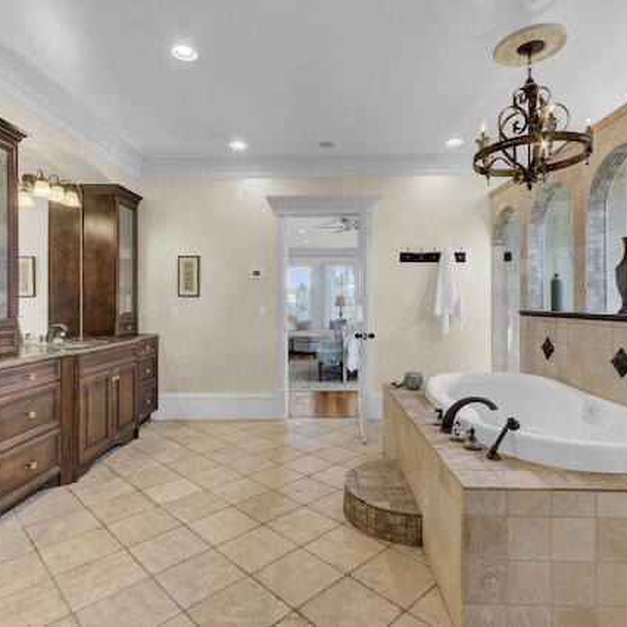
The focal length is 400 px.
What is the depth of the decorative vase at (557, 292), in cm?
300.6
